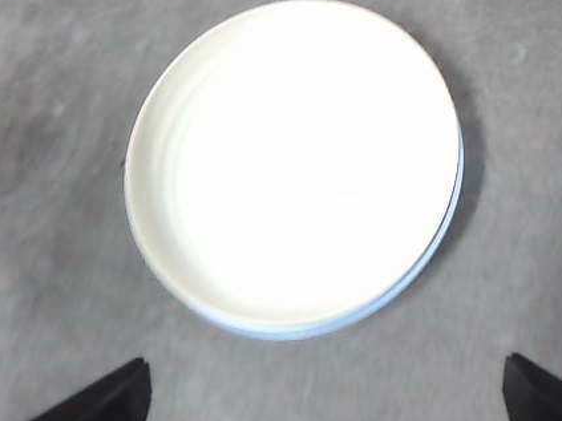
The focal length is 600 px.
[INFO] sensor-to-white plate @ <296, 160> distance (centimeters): 38
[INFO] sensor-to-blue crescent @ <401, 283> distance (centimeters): 32
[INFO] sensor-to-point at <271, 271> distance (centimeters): 36
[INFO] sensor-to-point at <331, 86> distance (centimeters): 39
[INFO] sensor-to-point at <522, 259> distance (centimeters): 32
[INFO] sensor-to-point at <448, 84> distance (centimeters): 38
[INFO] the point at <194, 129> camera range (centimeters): 41
